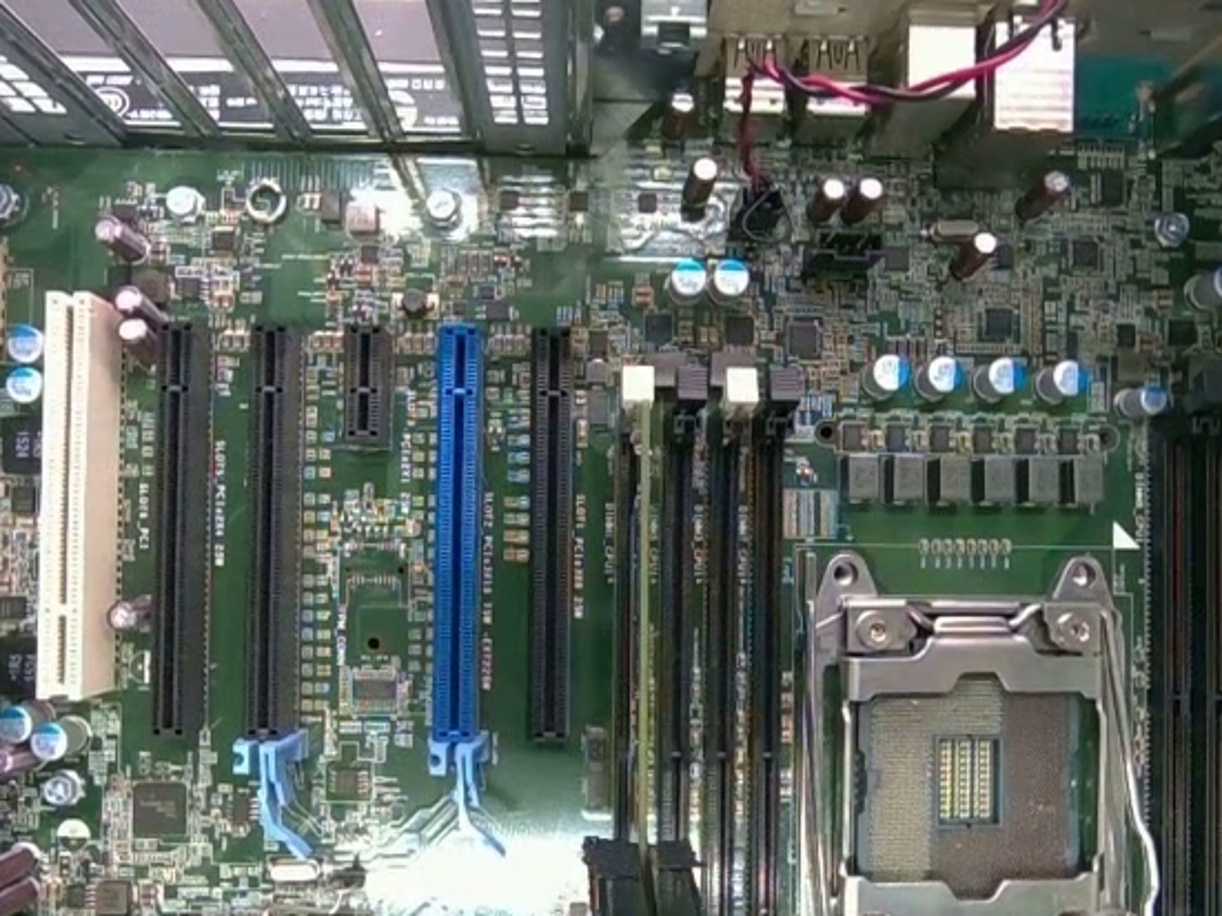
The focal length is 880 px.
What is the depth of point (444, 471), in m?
0.19
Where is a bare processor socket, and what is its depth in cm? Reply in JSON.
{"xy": [963, 779], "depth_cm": 19.9}
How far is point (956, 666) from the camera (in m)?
0.20
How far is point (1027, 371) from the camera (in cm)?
20.4
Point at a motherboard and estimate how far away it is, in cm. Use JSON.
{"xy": [380, 888], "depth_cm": 19.7}
